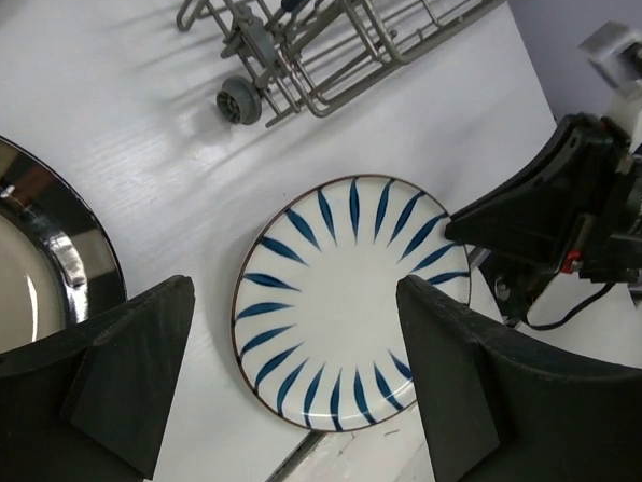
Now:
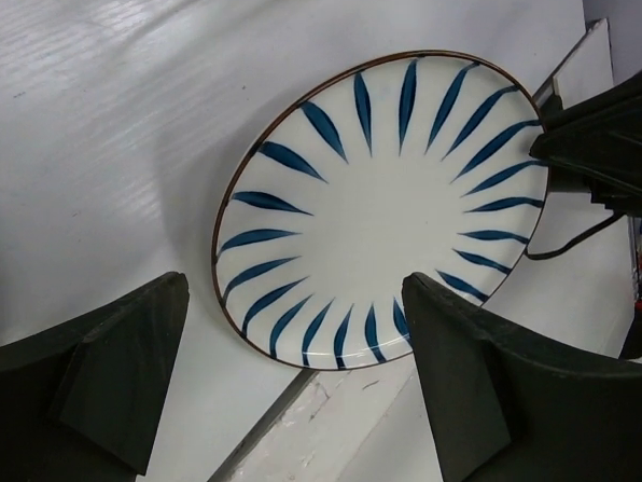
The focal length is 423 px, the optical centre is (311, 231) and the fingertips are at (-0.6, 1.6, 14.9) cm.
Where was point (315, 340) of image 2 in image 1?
[314, 402]
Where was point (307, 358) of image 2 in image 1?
[309, 419]
